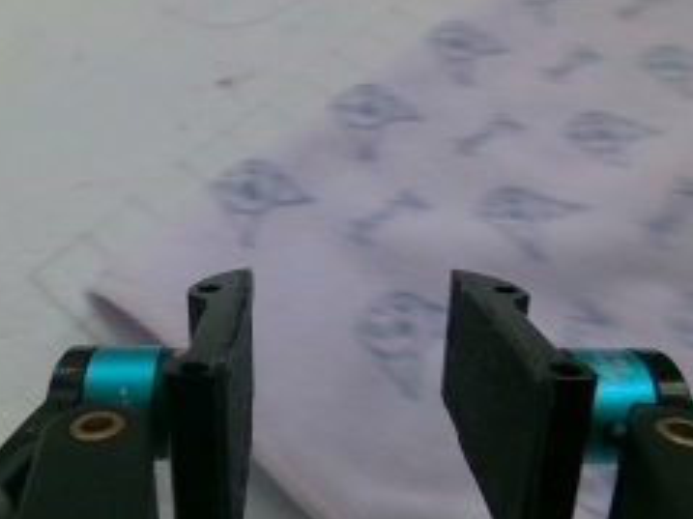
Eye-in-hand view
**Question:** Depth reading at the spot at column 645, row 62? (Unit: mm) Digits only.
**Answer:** 252

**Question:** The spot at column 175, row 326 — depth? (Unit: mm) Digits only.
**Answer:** 165

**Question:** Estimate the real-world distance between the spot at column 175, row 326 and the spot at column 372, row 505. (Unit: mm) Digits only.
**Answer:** 69

